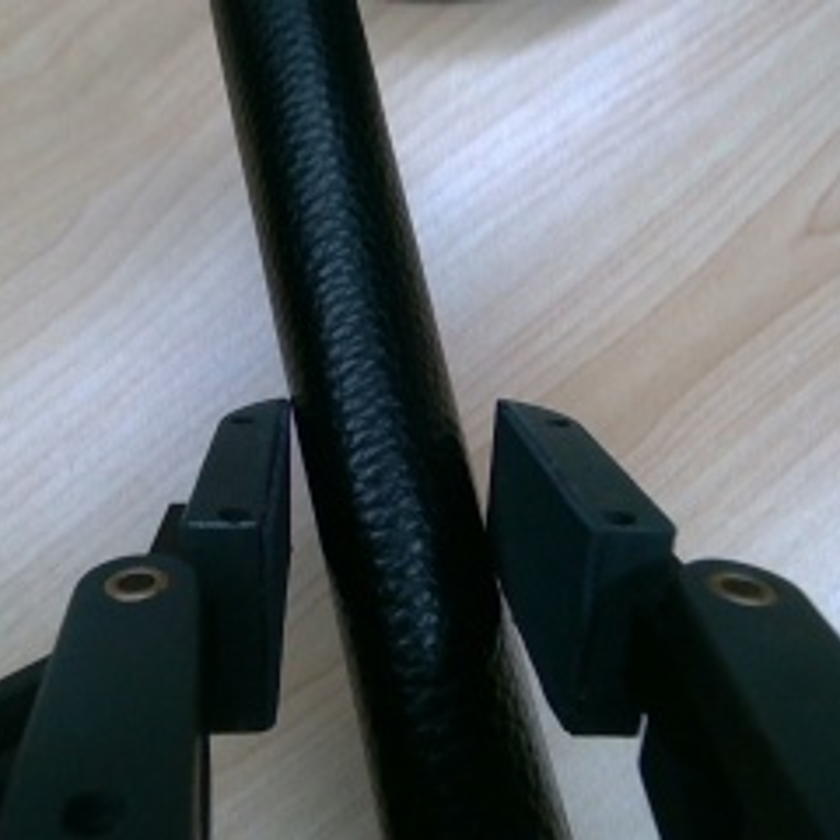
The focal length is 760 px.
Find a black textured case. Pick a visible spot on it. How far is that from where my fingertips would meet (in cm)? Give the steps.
Where the fingertips would meet: pixel (383, 471), depth ~ 11.4 cm
Black textured case: pixel (460, 771), depth ~ 8.8 cm
Ahead = object depth - fingertip depth = 8.8 - 11.4 = -2.6 cm
Right of the fingertips ~ 0.7 cm
Down from the fingertips ~ 3.3 cm
Distance = sqrt(ahead**2 + right**2 + down**2) = sqrt((-2.6)**2 + 0.7**2 + 3.3**2) = 4.3 cm
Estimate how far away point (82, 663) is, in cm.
6.2
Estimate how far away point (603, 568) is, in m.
0.075
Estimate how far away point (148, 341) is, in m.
0.198
